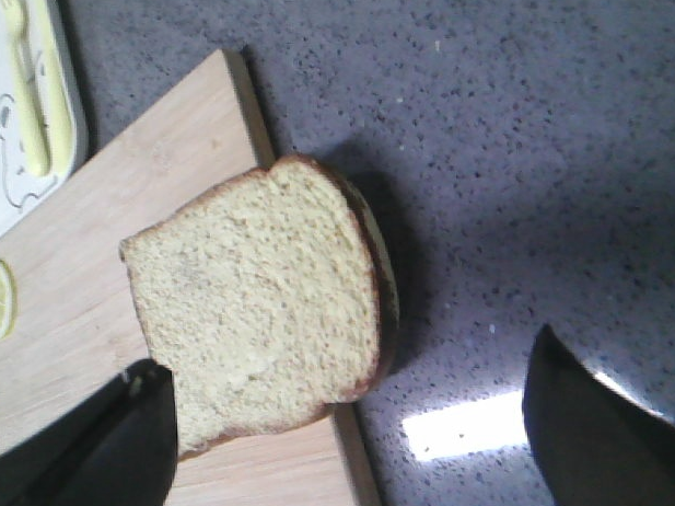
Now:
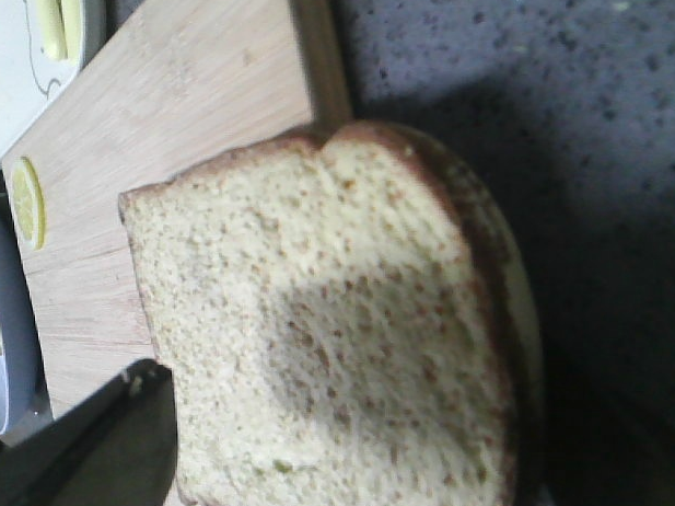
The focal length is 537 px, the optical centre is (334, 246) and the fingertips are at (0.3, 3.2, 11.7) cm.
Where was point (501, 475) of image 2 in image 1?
[372, 304]
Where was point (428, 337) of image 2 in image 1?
[332, 250]
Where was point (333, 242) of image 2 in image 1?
[279, 218]
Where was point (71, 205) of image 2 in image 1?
[50, 283]
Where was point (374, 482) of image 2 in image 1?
[313, 345]
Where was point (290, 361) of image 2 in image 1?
[257, 298]
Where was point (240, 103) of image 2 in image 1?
[209, 171]
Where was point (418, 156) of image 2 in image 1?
[318, 163]
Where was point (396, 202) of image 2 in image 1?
[310, 187]
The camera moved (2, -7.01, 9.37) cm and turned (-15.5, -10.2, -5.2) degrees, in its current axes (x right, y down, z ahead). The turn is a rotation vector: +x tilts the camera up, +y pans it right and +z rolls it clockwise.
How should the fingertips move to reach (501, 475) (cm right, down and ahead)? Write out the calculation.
Same point in image 1: (372, 304)
Lens distortion: small
With the camera's turn undone = (372, 304) rotated by (15.5, 10.2, 5.2) degrees = (473, 165)
Parallax in y = 165 - 475 = -310 px
Pixels from centre = 165 - 246 = -81 px
Depth = (focal length · move down - pixels from centre · move ahead) / parallax = (537 · (-7.01) - (-81) · 9.37) / (-310) = (-3764.37 - (-758.97)) / (-310) = -3005.4 / (-310) = 9.7 cm
Right of the camera = (x - centre x) · depth / focal length = (501 - 334) · 9.7 / 537 = 3.0 cm
Down from the camera = (y - centre y) · depth / focal length = (475 - 246) · 9.7 / 537 = 4.1 cm
Offset = (right, down, depth) - fingertips = (3.0, 4.1, 9.7) - (0.3, 3.2, 11.7) = (2.7, 0.9, -2.0) cm
Between the fingers? maybe
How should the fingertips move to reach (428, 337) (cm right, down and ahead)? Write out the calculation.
Same point in image 1: (332, 250)
Lens distortion: small
With the camera's turn undone = (332, 250) rotated by (15.5, 10.2, 5.2) degrees = (437, 104)
Parallax in y = 104 - 337 = -233 px
Pixels from centre = 104 - 246 = -142 px
Depth = (focal length · move down - pixels from centre · move ahead) / parallax = (537 · (-7.01) - (-142) · 9.37) / (-233) = (-3764.37 - (-1330.54)) / (-233) = -2433.83 / (-233) = 10.4 cm
Right of the camera = (x - centre x) · depth / focal length = (428 - 334) · 10.4 / 537 = 1.8 cm
Down from the camera = (y - centre y) · depth / focal length = (337 - 246) · 10.4 / 537 = 1.8 cm
Offset = (right, down, depth) - fingertips = (1.8, 1.8, 10.4) - (0.3, 3.2, 11.7) = (1.5, -1.4, -1.3) cm
Between the fingers? maybe
